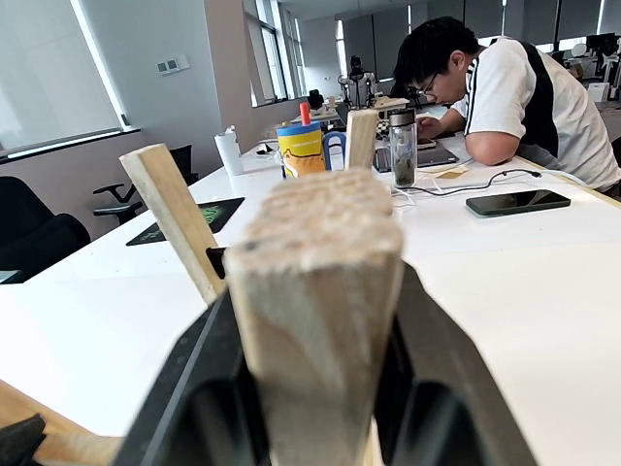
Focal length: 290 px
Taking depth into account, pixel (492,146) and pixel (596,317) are 60.8 cm apart.
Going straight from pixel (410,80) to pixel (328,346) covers 113.4 cm.
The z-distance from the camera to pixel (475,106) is 79.9 cm.
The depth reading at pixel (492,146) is 77.4 cm.
